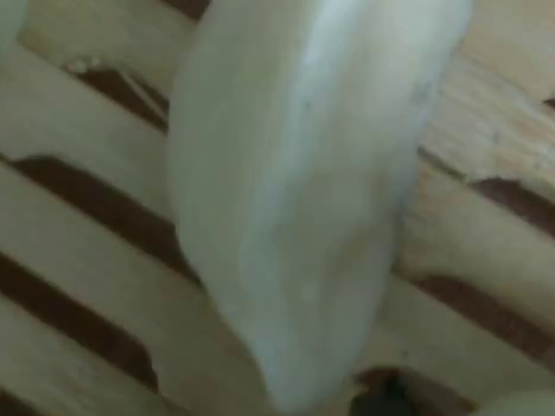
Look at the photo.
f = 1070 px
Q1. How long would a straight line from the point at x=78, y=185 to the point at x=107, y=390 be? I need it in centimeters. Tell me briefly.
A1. roughly 2.6 centimetres

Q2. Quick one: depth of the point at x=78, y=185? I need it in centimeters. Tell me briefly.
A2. Roughly 13.3 centimetres from the viewpoint.

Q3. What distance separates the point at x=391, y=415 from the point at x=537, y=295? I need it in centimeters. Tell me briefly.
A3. Best guess: 3.8 centimetres.

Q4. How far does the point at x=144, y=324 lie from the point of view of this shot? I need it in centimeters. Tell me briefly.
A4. 13.1 centimetres, roughly.

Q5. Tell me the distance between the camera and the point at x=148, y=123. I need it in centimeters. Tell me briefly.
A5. About 13.5 centimetres.

